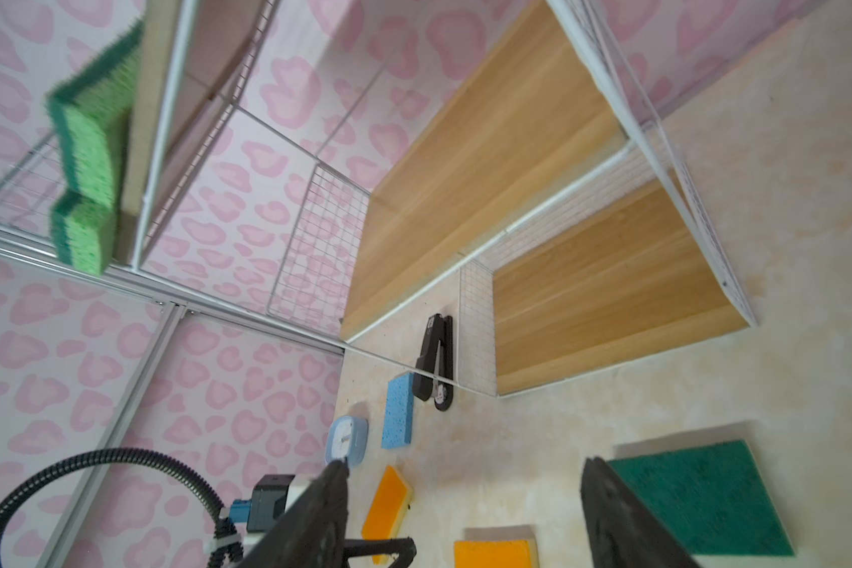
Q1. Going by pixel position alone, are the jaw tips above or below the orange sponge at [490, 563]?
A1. The jaw tips appear above the orange sponge at [490, 563] in the picture.

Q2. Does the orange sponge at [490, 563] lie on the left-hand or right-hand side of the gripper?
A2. It's right for the orange sponge at [490, 563].

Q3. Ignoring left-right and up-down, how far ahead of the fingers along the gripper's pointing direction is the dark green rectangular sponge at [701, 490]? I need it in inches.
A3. That'd be 4 in.

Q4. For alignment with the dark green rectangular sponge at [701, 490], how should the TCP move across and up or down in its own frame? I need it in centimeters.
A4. Shift 19 cm to the right and 17 cm down.

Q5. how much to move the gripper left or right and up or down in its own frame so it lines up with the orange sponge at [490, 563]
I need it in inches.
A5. To line the gripper up with the orange sponge at [490, 563] in its own frame, it should move 1 in to the right and 14 in down.

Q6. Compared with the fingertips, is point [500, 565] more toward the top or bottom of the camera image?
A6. Point [500, 565] is closer to the bottom edge than the fingertips.

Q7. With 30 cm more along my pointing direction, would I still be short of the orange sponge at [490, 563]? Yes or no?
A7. No.

